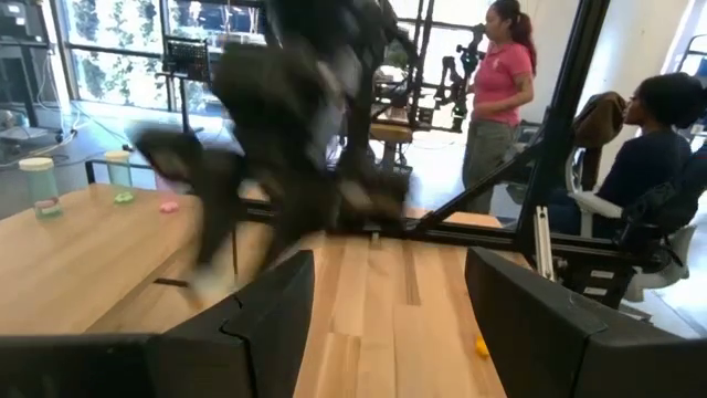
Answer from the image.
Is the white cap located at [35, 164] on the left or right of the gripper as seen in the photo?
left
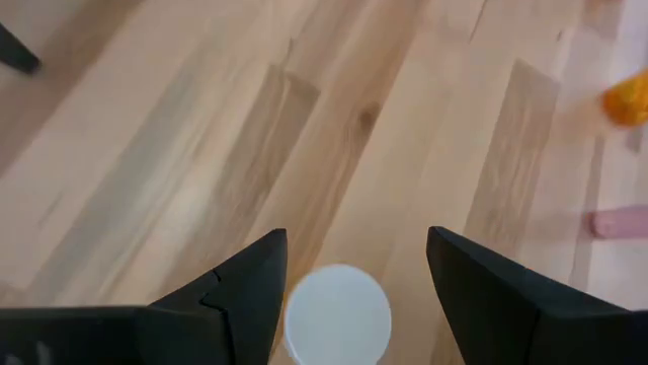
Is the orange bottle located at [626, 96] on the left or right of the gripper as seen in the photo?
right
